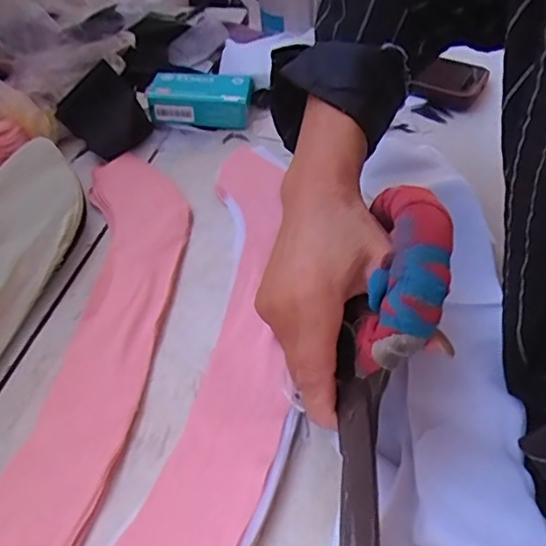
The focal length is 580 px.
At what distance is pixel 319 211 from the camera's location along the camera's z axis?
31.4cm

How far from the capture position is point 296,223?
319mm

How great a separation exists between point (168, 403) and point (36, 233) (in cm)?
18.0

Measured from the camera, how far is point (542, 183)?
26.2cm

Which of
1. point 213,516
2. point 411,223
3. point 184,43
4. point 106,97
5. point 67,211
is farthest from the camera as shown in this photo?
point 184,43

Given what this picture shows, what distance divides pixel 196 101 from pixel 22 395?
1.072 ft

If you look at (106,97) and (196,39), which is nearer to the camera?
(106,97)

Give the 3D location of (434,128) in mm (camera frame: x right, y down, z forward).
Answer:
(159, -143, 569)

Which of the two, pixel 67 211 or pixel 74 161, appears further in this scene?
pixel 74 161

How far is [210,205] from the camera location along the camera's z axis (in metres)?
0.515

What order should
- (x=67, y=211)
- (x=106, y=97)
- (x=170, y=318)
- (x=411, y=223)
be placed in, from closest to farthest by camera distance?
(x=411, y=223)
(x=170, y=318)
(x=67, y=211)
(x=106, y=97)

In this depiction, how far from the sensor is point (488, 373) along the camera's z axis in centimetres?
33.5

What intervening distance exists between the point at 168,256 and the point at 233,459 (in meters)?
0.187

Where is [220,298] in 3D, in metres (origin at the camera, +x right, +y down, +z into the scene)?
(-0.040, 0.020, 0.440)

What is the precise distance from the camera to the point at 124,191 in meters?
0.539

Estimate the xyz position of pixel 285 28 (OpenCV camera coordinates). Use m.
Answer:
(0.014, -0.272, 0.641)

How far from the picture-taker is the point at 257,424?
1.148 feet

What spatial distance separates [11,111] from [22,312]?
224mm

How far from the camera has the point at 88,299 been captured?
44.3 cm

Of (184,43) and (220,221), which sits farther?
(184,43)

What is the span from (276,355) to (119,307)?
131mm

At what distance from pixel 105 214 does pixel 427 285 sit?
0.340 meters

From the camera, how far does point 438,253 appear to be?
0.899ft
